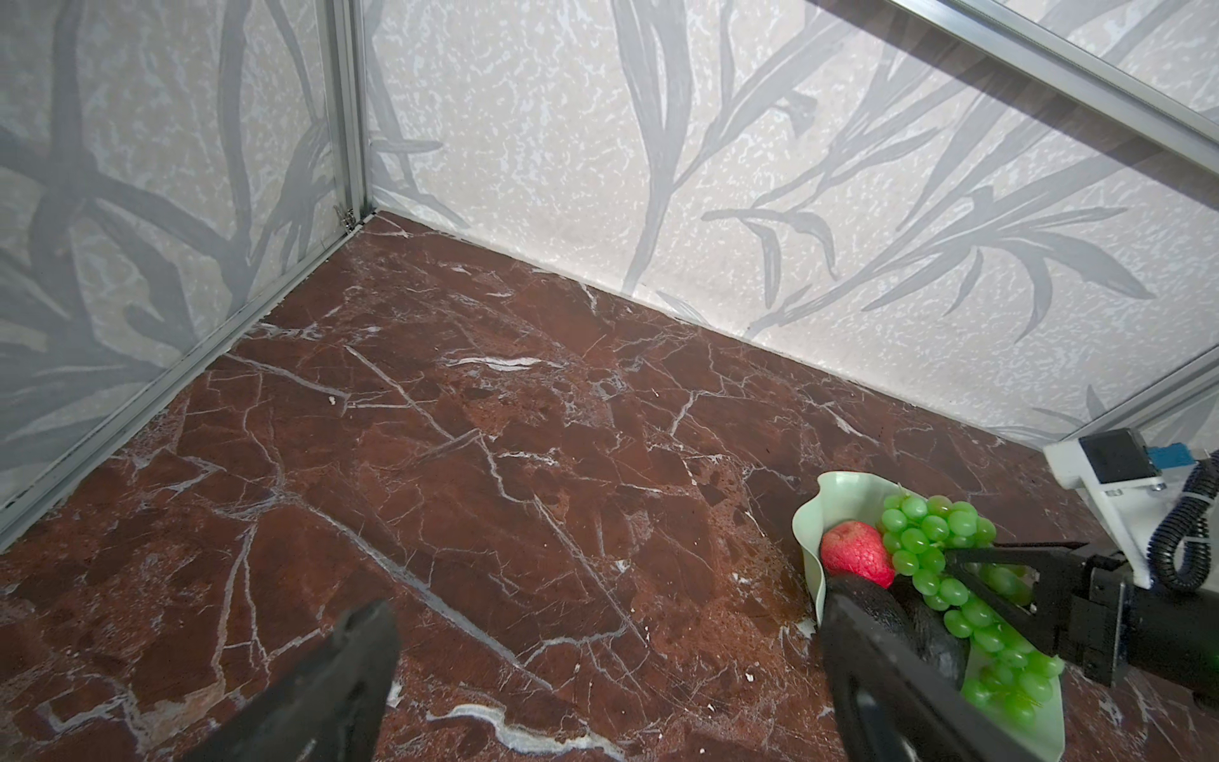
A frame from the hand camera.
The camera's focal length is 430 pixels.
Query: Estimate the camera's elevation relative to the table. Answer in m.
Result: 0.335
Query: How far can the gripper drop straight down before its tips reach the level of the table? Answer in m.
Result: 0.237
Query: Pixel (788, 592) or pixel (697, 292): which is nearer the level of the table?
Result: pixel (788, 592)
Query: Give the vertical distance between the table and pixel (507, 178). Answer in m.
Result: 0.077
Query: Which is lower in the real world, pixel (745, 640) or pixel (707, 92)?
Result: pixel (745, 640)
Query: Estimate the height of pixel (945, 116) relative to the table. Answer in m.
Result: 0.311
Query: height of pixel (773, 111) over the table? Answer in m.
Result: 0.253
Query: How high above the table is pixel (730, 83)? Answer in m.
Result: 0.260
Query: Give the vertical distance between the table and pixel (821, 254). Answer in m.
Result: 0.134
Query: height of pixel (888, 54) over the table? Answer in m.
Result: 0.334
